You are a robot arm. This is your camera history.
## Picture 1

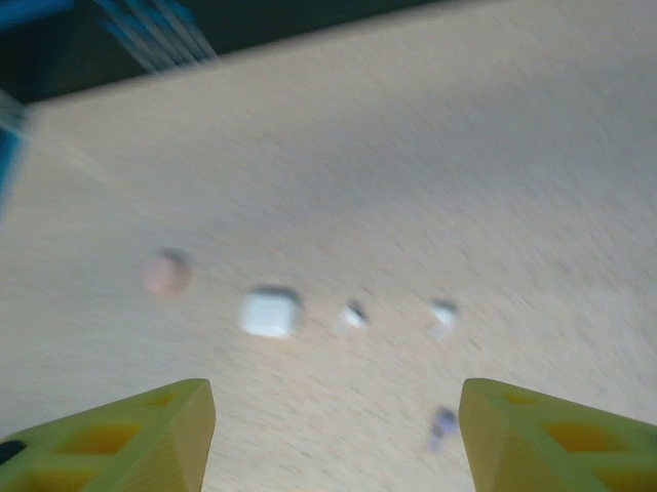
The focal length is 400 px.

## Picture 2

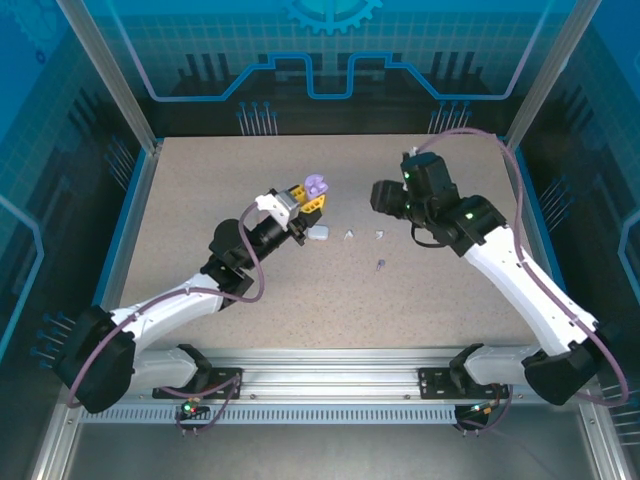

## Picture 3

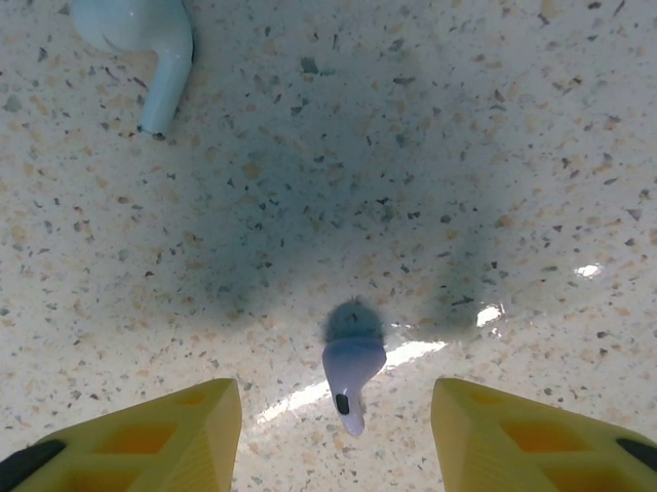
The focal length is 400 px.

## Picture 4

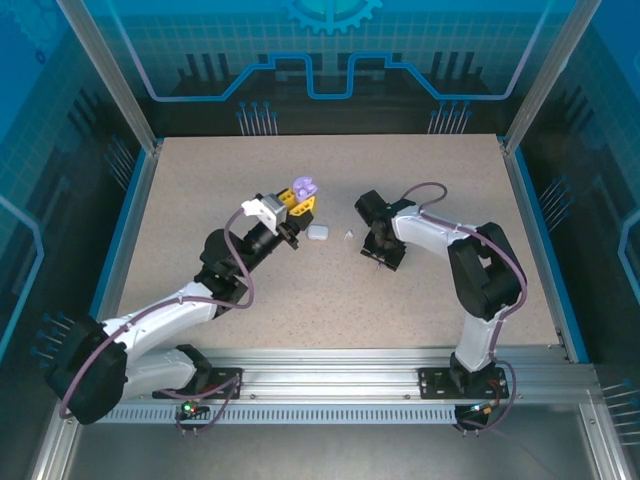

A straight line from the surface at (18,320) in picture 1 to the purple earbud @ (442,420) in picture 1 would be 0.556 m long.
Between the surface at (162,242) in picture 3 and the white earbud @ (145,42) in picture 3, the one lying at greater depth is the surface at (162,242) in picture 3.
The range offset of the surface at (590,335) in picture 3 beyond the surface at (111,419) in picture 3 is 0.034 m.
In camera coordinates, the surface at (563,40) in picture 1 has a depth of 0.427 m.
